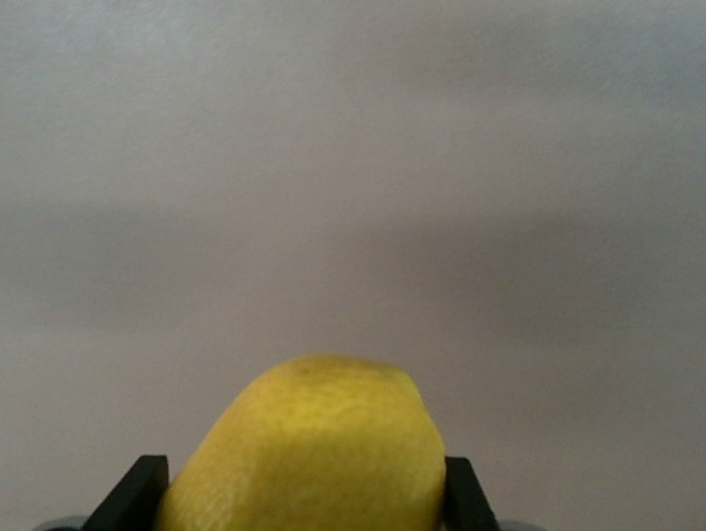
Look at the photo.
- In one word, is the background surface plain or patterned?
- Plain
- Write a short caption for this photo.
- Yellow fruit held in a black gripper
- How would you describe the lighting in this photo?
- Dim and soft, with faint shadows
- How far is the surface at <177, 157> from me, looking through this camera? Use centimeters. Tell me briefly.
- Depth: 30.7 centimeters.
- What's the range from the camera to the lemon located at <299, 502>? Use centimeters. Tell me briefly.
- I'd estimate 11.5 centimeters.
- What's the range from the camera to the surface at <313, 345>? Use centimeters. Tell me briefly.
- About 34.7 centimeters from the camera.
